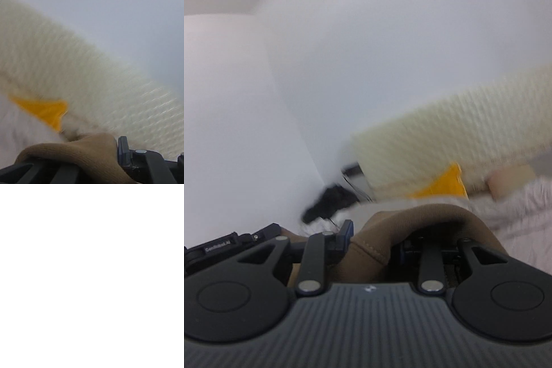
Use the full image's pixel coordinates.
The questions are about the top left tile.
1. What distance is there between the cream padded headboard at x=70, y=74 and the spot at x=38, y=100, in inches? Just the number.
8.6
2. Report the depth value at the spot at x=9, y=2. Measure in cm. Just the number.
94.7
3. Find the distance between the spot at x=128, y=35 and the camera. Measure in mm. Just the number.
1152
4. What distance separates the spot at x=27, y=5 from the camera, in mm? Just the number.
1003
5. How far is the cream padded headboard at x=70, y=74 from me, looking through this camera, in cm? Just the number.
106.6
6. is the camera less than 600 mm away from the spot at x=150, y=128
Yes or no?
no
